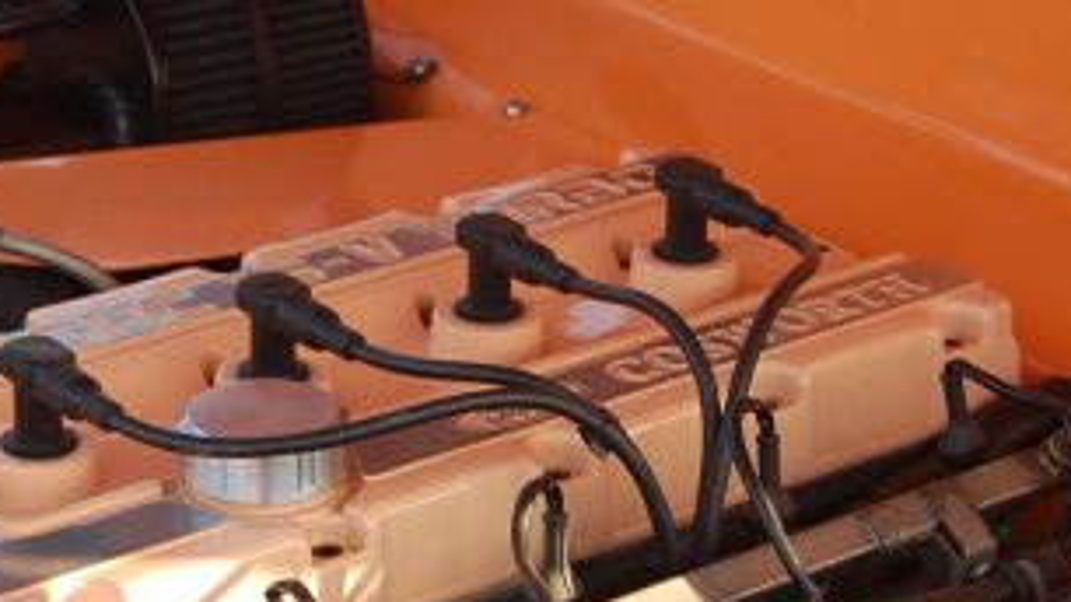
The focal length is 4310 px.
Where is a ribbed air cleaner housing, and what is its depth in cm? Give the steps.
Position in the image: (211, 36)
Endpoints: (40, 36), (369, 43)
Size in the image = √((369 − 40)² + (43 − 36)²) = 329 px
Actual size ≈ 15.8 cm
Depth = focal length × actual size ÷ size in the image = 4310 × 15.8 ÷ 329 = 207.0 cm
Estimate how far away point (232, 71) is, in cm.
205.8
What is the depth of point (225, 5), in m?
2.070
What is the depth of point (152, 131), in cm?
205.9
